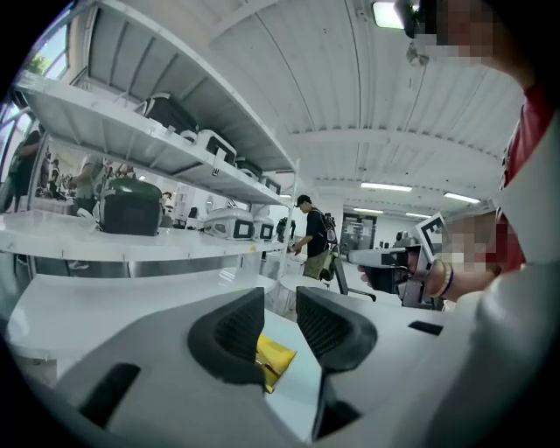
camera-to-point <191, 115> distance (feet)	1.6
camera-to-point <183, 171> distance (feet)	2.3
point <260, 113> distance from viewpoint (feet)	5.0
point <386, 154> camera distance (feet)	6.4
point <379, 218> z distance from camera (feet)	17.0
point <348, 110> observed depth (feet)	4.5
